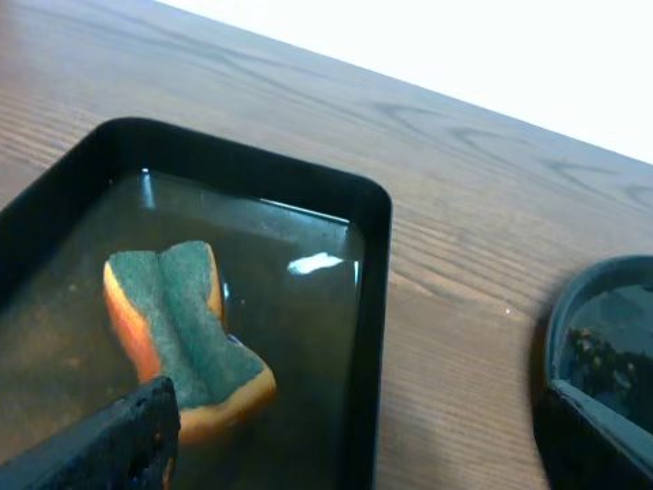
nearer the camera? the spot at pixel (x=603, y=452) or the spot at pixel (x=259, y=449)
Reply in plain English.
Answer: That's the spot at pixel (x=603, y=452).
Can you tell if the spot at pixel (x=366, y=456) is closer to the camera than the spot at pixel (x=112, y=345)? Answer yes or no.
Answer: Yes
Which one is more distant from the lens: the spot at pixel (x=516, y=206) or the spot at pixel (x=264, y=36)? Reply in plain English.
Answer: The spot at pixel (x=264, y=36) is further away.
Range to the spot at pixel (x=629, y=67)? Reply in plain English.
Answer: Estimated at 47.6 cm.
